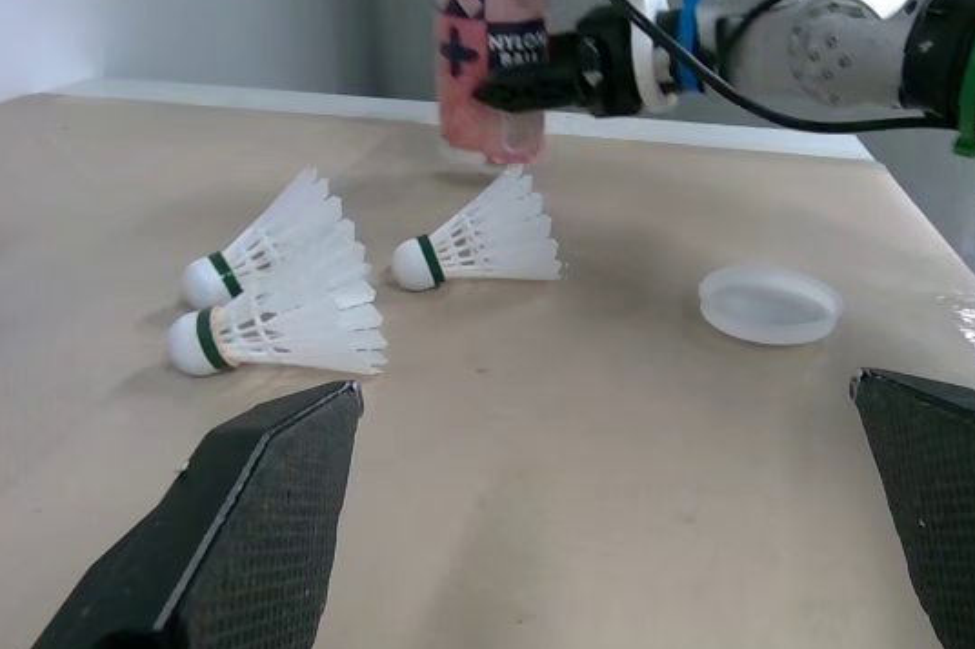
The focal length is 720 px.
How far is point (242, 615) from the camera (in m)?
0.065
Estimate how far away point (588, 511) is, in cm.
23.2
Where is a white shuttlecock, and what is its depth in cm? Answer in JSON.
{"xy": [499, 237], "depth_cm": 36.3}
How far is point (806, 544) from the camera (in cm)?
22.4
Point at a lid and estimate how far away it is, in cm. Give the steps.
Position in the image: (757, 302)
Edge pixels: (701, 295), (837, 315)
Size in the image = √((837 − 701)² + (315 − 295)²) = 137 px
Real size ≈ 6.6 cm
Depth = focal length × real size ÷ size in the image = 720 × 6.6 ÷ 137 = 34.7 cm
